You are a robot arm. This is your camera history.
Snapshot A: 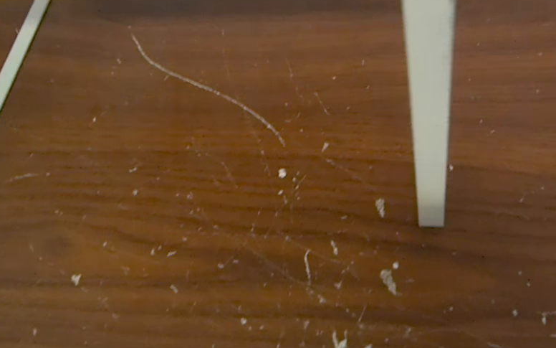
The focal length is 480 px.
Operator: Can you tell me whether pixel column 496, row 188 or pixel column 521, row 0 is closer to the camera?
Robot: Pixel column 496, row 188, it seems.
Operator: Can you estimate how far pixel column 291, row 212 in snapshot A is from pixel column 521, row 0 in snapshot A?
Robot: It's about 19.2 centimetres.
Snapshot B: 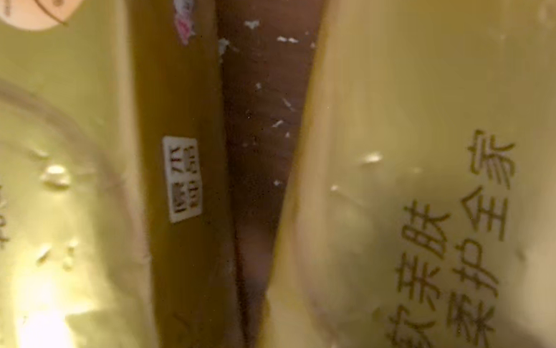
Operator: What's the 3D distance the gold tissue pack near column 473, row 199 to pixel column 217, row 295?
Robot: Just about 9.9 centimetres.
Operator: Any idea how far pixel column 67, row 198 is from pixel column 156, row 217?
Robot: I'd say 2.3 centimetres.
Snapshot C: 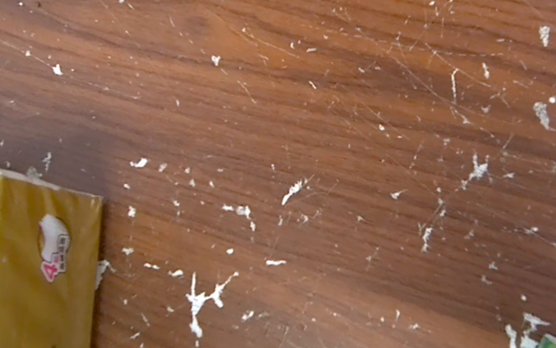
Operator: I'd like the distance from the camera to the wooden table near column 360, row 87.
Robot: The wooden table near column 360, row 87 sits about 24.3 centimetres away.
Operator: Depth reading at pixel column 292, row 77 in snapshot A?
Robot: Looks like 30.8 centimetres.
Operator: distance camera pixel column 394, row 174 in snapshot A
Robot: Close to 26.3 centimetres.
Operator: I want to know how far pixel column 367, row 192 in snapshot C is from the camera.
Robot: Estimated at 23.2 centimetres.
